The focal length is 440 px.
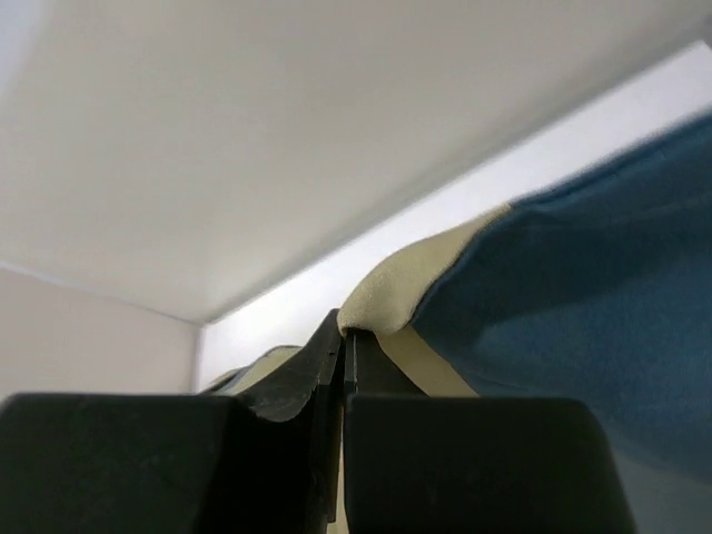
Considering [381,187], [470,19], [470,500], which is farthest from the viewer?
[381,187]

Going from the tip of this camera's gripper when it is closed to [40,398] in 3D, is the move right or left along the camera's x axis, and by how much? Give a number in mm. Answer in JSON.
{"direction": "left", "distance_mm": 19}

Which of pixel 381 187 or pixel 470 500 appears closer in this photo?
pixel 470 500

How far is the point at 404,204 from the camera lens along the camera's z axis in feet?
2.454

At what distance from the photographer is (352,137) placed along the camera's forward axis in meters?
0.639

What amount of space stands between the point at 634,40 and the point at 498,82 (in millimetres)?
176

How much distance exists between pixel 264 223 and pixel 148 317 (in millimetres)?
445

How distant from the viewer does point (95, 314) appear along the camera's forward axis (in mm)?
933

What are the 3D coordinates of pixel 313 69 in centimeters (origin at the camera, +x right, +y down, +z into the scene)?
(-5.9, -24.2, 53.9)

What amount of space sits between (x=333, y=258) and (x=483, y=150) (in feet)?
1.075

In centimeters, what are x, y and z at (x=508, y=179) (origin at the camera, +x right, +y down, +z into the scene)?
(21.4, -12.3, 62.9)

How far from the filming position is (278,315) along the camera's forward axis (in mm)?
864

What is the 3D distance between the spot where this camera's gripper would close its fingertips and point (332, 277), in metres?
0.656

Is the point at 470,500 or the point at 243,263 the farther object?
the point at 243,263

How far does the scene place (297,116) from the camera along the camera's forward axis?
1.956 ft

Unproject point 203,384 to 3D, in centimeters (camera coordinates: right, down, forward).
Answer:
(-34.4, 26.1, 95.1)

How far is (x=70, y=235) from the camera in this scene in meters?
0.762

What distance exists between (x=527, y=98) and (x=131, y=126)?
54.5 cm

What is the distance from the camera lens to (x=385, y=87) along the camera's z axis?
0.574m

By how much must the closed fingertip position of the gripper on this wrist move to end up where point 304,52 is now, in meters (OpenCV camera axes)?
(-0.062, -0.272, 0.370)

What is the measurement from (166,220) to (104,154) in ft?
0.536

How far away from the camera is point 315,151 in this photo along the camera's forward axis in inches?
25.78

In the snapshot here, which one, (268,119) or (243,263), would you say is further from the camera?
(243,263)

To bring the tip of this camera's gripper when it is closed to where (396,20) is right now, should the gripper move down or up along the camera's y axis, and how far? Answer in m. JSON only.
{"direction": "up", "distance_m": 0.301}

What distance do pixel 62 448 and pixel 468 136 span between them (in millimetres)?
690

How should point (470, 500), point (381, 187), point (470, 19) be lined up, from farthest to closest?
point (381, 187) → point (470, 19) → point (470, 500)

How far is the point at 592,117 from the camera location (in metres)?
0.581
